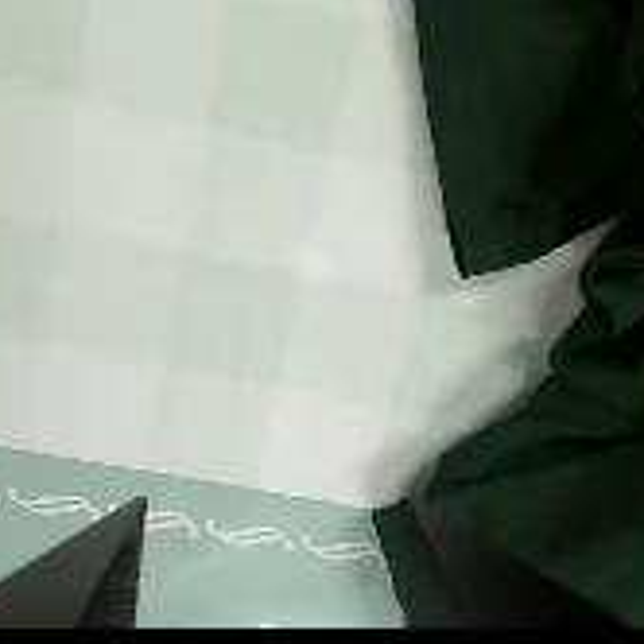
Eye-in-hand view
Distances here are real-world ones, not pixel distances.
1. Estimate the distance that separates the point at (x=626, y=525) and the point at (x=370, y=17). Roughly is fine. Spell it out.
One hundred eighty-nine millimetres.
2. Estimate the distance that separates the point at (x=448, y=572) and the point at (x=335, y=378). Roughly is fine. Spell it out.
One hundred sixty millimetres.
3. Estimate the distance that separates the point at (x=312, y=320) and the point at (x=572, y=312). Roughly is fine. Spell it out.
Ninety-one millimetres.
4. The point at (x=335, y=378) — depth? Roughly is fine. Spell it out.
Three hundred fifteen millimetres.
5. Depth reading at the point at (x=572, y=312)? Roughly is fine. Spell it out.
Three hundred seventeen millimetres.
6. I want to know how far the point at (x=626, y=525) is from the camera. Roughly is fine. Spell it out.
Three hundred eleven millimetres.
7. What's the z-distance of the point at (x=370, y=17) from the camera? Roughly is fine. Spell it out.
Two hundred seventy-seven millimetres.
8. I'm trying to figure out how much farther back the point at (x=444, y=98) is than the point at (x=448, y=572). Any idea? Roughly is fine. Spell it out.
One hundred twenty-four millimetres.
